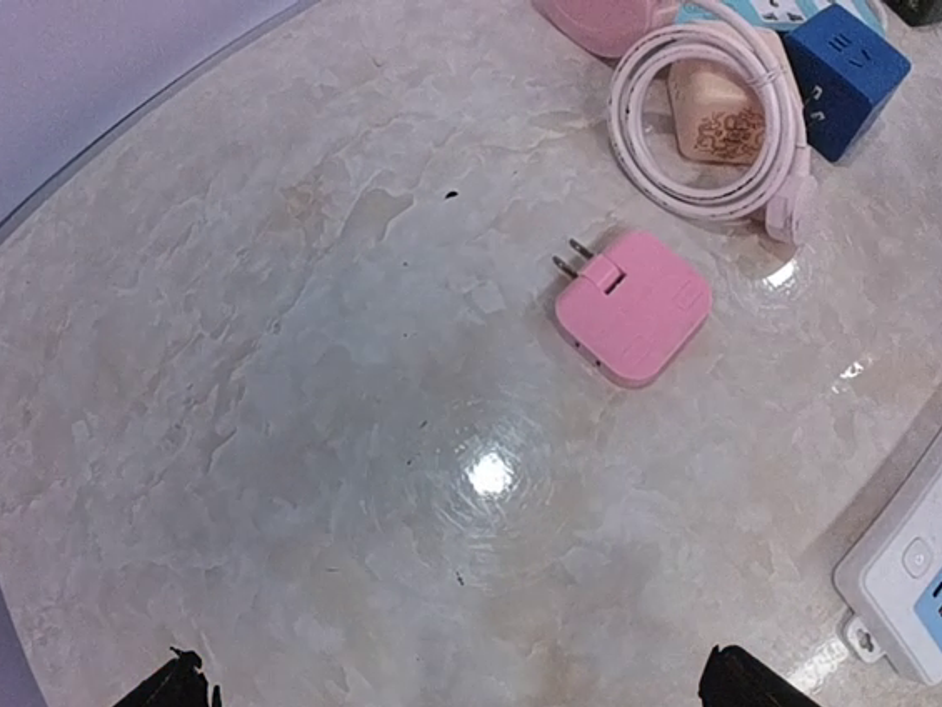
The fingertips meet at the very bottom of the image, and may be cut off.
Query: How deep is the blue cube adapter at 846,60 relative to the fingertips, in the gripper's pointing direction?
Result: Around 8.3 inches.
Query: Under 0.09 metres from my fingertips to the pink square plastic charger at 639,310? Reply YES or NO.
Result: NO.
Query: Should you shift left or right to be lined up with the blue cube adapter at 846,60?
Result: Right.
